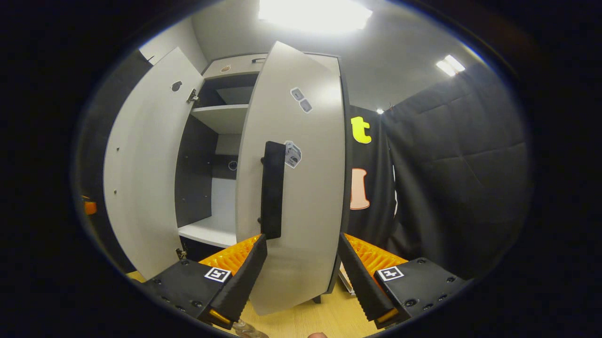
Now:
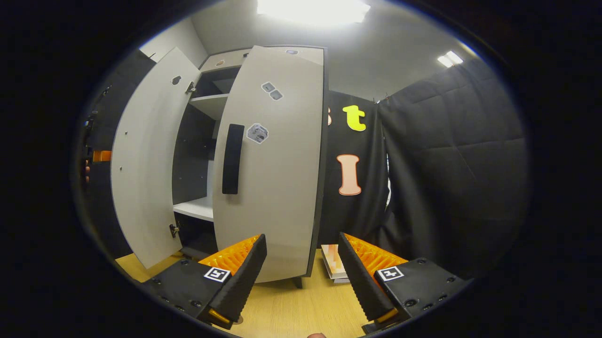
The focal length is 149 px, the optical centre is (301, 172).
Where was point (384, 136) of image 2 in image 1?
[390, 148]
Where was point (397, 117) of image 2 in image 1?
[403, 128]
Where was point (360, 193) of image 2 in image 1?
[368, 206]
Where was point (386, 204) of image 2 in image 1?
[393, 216]
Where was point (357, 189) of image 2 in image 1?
[366, 203]
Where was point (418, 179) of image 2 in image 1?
[426, 190]
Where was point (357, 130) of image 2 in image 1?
[363, 143]
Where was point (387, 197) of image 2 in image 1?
[394, 209]
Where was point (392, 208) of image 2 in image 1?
[400, 219]
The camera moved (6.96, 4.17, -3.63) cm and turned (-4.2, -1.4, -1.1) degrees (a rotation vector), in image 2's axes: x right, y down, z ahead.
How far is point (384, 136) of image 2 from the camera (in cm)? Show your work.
Match in image 1: (390, 148)
Lens distortion: too large to triangulate
Depth ≈ 99.7 cm
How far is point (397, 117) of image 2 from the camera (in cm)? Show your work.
Match in image 1: (403, 128)
Lens distortion: too large to triangulate
Depth ≈ 84.8 cm
